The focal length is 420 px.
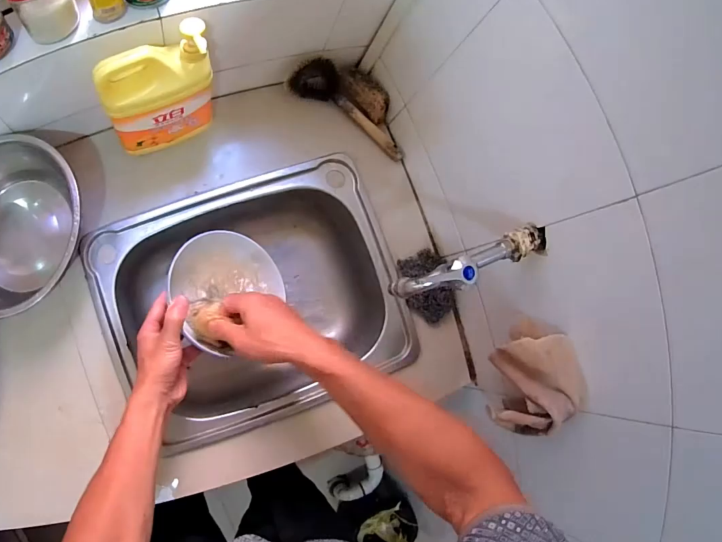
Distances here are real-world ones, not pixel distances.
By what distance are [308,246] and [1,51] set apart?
599mm

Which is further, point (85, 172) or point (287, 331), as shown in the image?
point (85, 172)

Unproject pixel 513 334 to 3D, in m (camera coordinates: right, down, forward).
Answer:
(0.218, 0.086, 0.552)

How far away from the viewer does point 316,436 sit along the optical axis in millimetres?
646

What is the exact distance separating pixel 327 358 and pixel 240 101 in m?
0.470

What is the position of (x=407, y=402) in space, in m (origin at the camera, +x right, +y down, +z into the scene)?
(0.049, 0.125, 0.389)

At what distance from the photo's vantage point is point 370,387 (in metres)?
0.402

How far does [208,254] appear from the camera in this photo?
1.801 ft

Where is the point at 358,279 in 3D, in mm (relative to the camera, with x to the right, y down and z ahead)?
(-5, 15, 742)

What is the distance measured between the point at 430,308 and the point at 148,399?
1.518 ft

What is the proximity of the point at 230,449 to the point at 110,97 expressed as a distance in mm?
539

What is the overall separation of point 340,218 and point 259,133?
0.211 metres

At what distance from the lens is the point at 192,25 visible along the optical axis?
0.370 m

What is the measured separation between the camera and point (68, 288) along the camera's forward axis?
1.661ft

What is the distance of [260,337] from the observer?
434 millimetres

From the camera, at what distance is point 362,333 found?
2.476 feet

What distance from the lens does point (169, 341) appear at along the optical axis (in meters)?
0.440

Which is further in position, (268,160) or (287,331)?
(268,160)

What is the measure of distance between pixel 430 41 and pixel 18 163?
0.615m

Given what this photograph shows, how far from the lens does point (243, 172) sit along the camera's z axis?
61.8 cm
